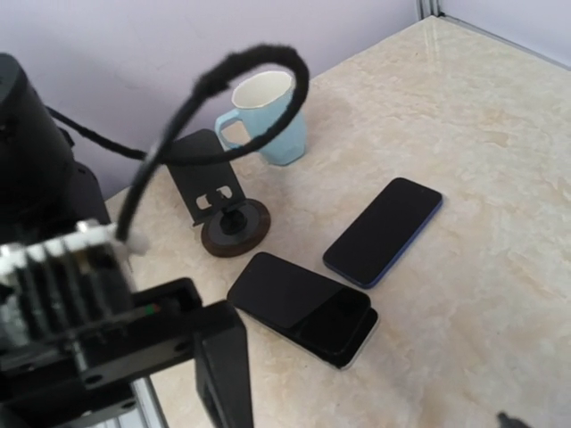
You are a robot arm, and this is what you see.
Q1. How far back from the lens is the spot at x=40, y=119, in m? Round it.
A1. 0.18 m

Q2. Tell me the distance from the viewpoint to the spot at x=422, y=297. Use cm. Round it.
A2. 44 cm

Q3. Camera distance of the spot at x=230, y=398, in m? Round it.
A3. 0.17 m

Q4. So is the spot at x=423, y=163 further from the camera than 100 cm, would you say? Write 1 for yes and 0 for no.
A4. 0

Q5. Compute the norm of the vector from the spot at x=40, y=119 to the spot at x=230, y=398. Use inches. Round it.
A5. 6 in

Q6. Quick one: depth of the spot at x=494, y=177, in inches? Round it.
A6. 20 in

